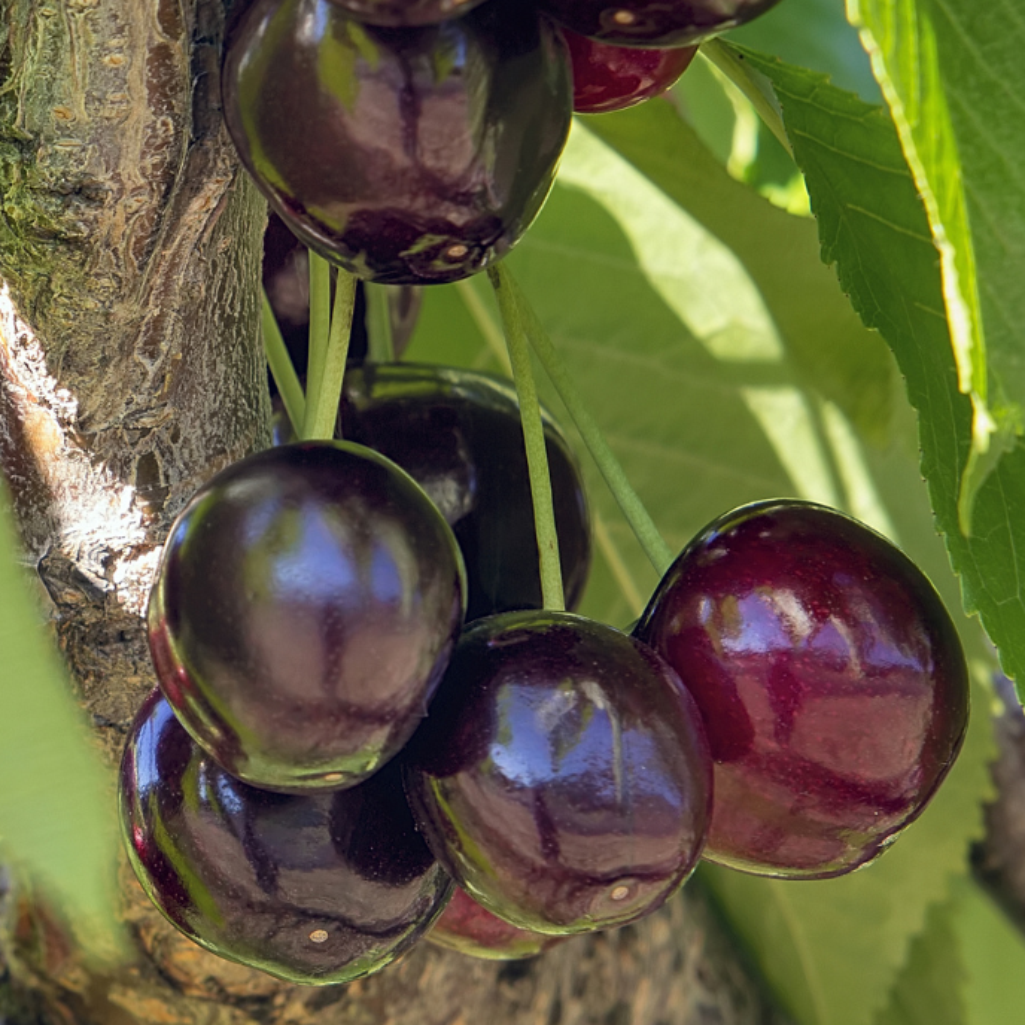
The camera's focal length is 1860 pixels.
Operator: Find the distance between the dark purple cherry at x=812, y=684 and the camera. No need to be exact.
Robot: approx. 12 centimeters
